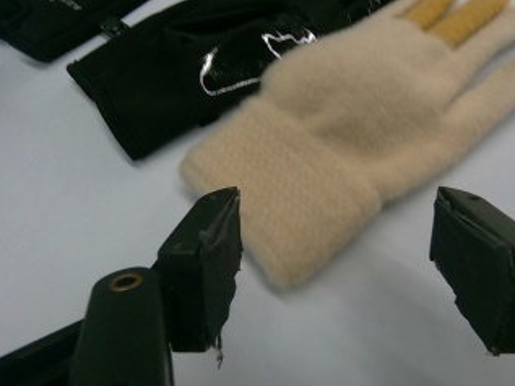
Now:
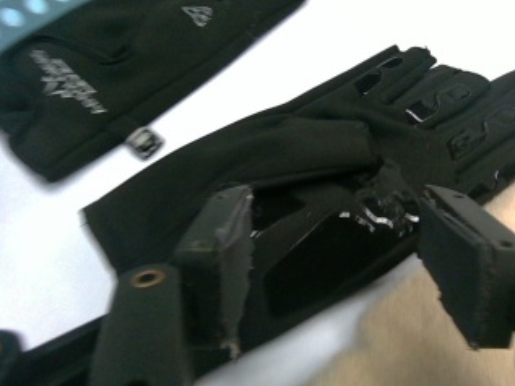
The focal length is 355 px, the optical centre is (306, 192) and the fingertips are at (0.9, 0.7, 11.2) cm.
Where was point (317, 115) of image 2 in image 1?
out of view
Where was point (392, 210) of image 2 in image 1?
[295, 28]
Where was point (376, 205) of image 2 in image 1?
[283, 27]
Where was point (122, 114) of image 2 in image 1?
[98, 10]
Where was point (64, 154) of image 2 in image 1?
[53, 36]
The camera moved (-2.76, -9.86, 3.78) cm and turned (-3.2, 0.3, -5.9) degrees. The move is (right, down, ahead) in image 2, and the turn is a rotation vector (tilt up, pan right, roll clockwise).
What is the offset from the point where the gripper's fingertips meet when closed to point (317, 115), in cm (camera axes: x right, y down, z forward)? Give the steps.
Same point in image 1: out of view, so can't triangulate
Estimated depth ≈ 15.7 cm
Right of the camera = (x - centre x) · depth / focal length = (317 - 306) · 15.7 / 355 = 0.5 cm
Down from the camera = (y - centre y) · depth / focal length = (115 - 192) · 15.7 / 355 = -3.4 cm
Offset = (right, down, depth) - fingertips = (0.5, -3.4, 15.7) - (0.9, 0.7, 11.2) = (-0.4, -4.1, 4.5) cm
If I closed now, would that point be between the fingertips? no
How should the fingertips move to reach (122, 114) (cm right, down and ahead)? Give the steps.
Same point in image 1: (98, 10)
Lens distortion: small
With the camera's turn undone = (98, 10) rotated by (3.2, -0.3, 5.9) degrees = (110, -38)
Shift in y = -38 - 114 = -152 px
Pixels from centre = -38 - 192 = -230 px
Depth = (focal length · move down - pixels from centre · move ahead) / shift = (355 · (-9.86) - (-230) · 3.78) / (-152) = (-3500.3 - (-869.4)) / (-152) = -2630.9 / (-152) = 17.3 cm
Right of the camera = (x - centre x) · depth / focal length = (122 - 306) · 17.3 / 355 = -9.0 cm
Down from the camera = (y - centre y) · depth / focal length = (114 - 192) · 17.3 / 355 = -3.8 cm
Offset = (right, down, depth) - fingertips = (-9.0, -3.8, 17.3) - (0.9, 0.7, 11.2) = (-9.9, -4.5, 6.1) cm
If I closed now, would that point be between the fingertips? no
